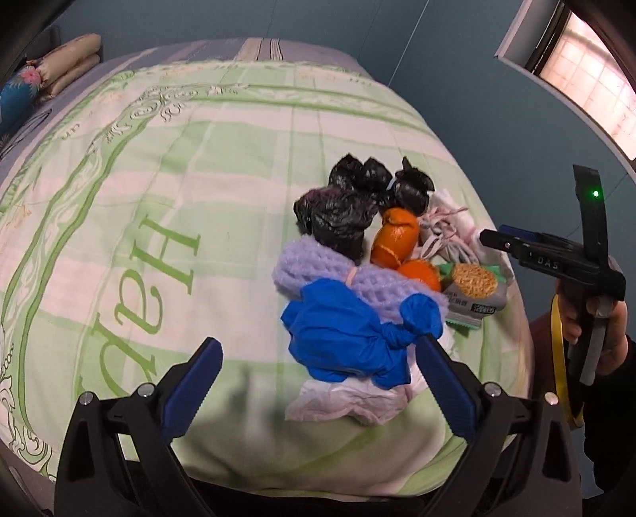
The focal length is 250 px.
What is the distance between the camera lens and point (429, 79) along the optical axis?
0.89m

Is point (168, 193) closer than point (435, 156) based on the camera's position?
Yes

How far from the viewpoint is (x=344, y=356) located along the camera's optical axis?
0.13 meters

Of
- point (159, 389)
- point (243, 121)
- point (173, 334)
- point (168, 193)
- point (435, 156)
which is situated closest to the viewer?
point (159, 389)

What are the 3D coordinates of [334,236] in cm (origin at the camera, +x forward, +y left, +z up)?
(18.6, -1.3, 2.6)

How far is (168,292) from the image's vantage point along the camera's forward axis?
17.1 cm

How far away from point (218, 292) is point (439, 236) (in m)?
0.22

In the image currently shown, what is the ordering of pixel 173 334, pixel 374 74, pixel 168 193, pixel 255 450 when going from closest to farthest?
pixel 255 450
pixel 173 334
pixel 168 193
pixel 374 74

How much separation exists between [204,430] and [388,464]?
0.13 meters

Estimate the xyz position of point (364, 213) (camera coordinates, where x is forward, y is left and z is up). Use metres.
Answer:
(0.187, -0.037, 0.045)

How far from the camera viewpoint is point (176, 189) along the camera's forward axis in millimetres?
226

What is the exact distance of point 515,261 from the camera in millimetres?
581

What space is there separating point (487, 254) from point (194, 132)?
16.11 inches

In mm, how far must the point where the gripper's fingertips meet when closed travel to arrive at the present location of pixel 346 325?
16

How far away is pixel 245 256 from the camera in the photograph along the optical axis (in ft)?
0.65

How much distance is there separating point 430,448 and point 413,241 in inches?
7.39

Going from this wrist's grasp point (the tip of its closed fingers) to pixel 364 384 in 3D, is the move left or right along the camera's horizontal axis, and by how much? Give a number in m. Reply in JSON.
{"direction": "right", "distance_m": 0.030}

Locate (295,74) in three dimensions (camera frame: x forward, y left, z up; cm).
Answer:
(43.9, 5.3, 46.2)

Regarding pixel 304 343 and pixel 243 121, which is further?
pixel 243 121

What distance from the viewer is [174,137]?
266 millimetres

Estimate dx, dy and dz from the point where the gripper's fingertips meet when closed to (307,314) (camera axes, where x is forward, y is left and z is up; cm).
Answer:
(0.8, 0.6, 1.0)

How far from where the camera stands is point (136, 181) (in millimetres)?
218

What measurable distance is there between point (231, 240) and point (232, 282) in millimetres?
43

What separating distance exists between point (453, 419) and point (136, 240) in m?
0.26

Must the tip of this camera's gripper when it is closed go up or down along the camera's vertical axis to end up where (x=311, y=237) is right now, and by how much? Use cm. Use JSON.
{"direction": "up", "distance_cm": 6.1}

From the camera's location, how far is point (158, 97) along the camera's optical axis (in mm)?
317

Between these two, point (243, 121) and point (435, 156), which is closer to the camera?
point (243, 121)
